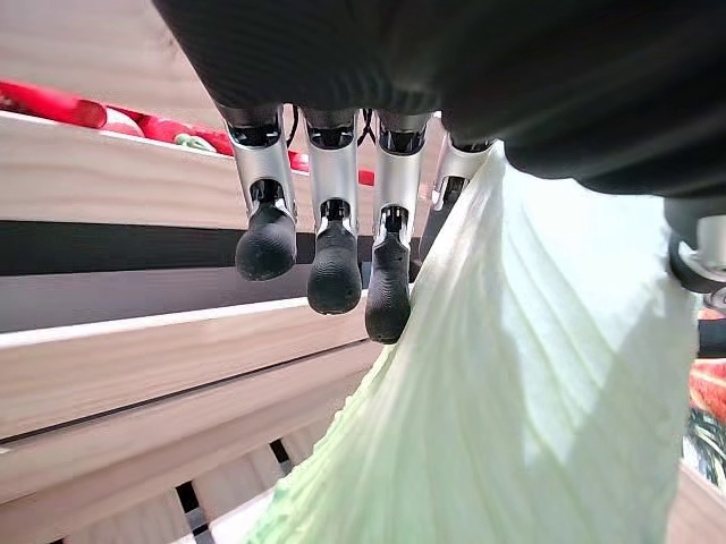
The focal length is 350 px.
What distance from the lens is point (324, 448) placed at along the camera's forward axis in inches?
5.22

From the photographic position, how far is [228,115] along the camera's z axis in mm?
98

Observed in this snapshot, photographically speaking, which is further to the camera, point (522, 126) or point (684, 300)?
point (684, 300)

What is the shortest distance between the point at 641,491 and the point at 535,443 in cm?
5.4

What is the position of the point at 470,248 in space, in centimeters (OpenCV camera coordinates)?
(3.6, -1.6, 12.8)

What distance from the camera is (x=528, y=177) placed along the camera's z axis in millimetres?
146

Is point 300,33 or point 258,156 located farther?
point 258,156

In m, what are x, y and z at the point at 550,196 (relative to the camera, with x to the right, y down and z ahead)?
(0.075, -0.040, 0.149)

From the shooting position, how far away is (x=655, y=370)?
0.477 ft

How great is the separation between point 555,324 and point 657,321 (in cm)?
5.3

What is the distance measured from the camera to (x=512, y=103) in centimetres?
6.1

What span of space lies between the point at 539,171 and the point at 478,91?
0.030 meters

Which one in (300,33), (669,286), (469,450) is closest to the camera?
(300,33)

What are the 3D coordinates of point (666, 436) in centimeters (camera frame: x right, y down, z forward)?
(12.0, 5.9, 14.4)

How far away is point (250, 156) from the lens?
117 millimetres

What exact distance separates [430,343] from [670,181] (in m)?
0.072

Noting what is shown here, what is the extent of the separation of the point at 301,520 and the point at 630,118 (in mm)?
144

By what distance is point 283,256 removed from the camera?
111 millimetres

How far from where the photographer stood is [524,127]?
0.068m

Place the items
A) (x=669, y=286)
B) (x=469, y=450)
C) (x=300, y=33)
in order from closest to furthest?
(x=300, y=33) → (x=469, y=450) → (x=669, y=286)

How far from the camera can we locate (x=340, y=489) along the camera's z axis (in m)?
0.120

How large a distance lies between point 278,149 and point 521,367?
0.112 m

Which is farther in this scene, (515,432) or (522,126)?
(515,432)
